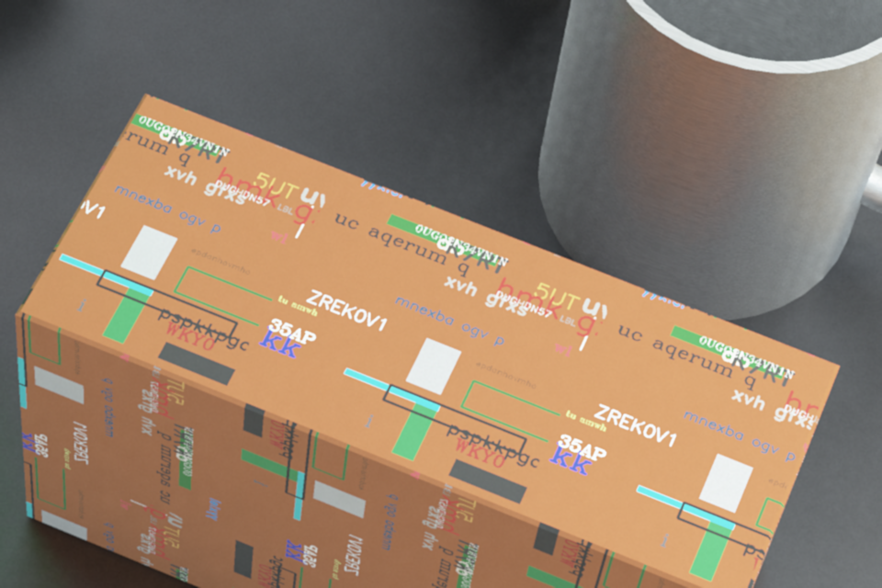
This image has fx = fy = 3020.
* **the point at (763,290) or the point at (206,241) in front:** point at (206,241)
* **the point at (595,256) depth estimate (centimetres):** 71.9
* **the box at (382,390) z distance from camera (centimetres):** 60.3
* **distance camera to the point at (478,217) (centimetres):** 73.3
